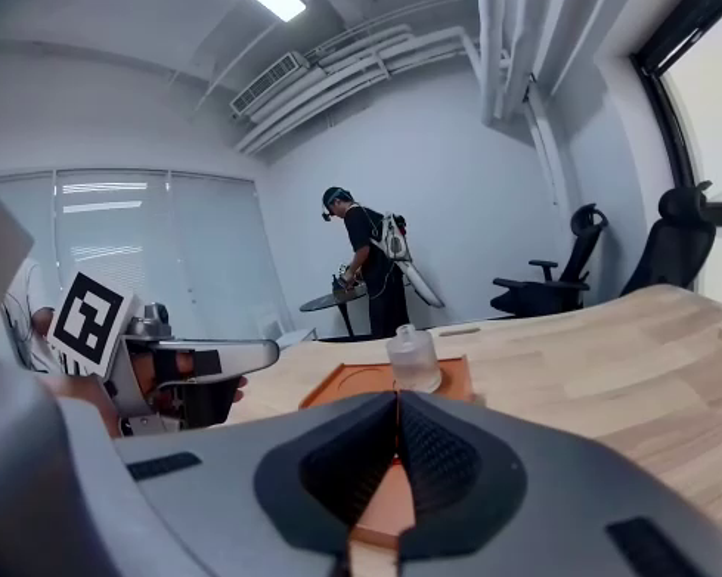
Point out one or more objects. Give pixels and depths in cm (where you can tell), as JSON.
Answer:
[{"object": "person", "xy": [363, 257]}, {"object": "jar", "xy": [412, 356], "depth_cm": 27.8}, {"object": "box", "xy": [363, 382], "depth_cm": 36.5}]

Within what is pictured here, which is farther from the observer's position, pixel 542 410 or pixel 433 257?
pixel 433 257

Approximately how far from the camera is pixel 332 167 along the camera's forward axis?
2.297 meters

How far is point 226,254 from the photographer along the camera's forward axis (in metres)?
2.249

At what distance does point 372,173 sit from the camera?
211.7 cm

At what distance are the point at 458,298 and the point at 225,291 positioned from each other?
235.5 cm

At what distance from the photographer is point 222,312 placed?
2.134m

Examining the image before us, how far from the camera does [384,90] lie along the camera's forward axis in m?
1.880

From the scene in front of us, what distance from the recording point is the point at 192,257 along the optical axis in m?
1.948

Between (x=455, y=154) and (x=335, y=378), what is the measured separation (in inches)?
84.13

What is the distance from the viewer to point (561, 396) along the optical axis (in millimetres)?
236

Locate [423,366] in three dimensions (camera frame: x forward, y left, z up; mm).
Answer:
(281, -81, -105)

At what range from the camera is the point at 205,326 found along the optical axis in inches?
77.52

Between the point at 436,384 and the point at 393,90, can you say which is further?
the point at 393,90

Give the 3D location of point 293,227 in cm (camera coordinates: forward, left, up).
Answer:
(262.8, 82.8, 72.1)

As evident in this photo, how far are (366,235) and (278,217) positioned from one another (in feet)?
5.564

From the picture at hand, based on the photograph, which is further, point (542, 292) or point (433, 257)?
point (433, 257)

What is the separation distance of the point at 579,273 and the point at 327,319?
8.226 ft
